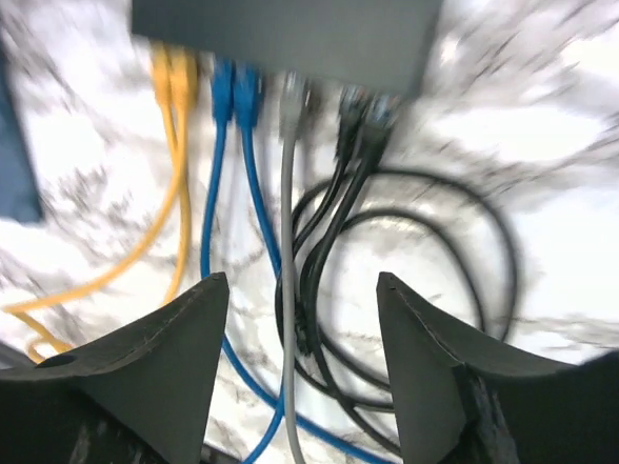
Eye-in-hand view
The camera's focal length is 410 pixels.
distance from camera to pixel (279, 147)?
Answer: 23.4 centimetres.
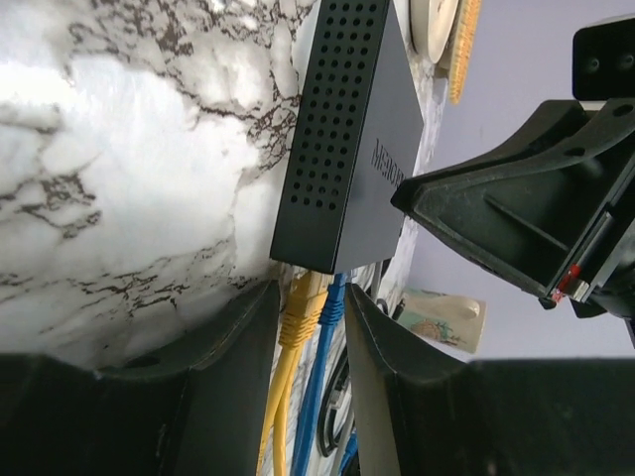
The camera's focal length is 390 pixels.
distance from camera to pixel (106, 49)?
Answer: 6.7 centimetres.
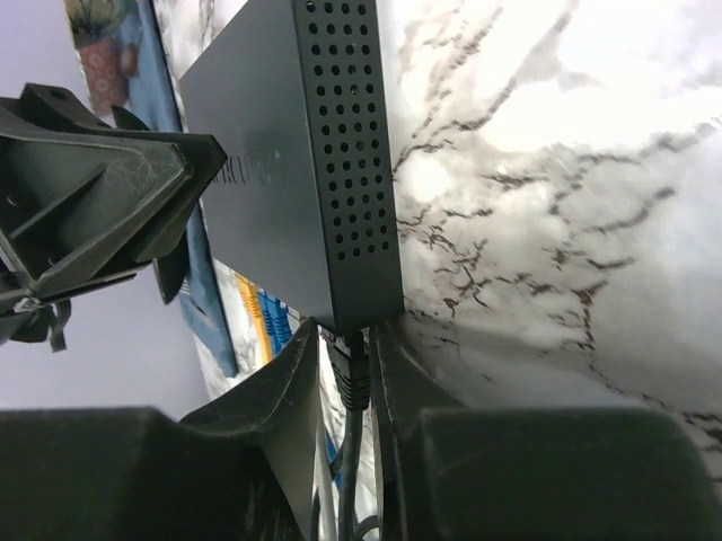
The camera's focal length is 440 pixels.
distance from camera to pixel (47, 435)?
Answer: 3.2 centimetres.
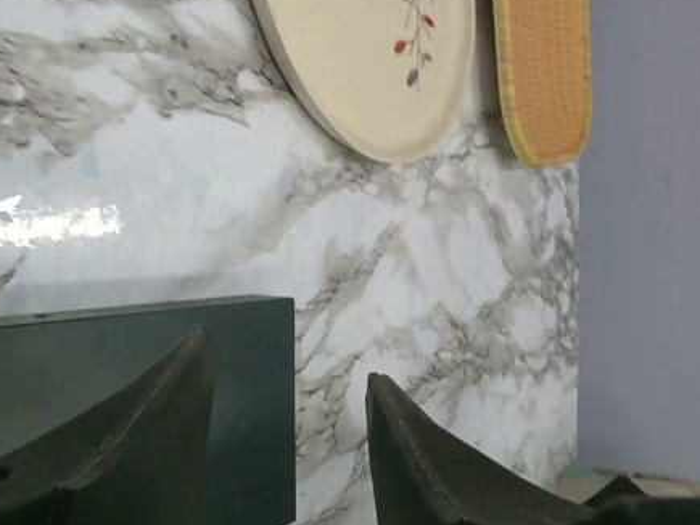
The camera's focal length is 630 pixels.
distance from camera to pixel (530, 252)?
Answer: 56.0 centimetres.
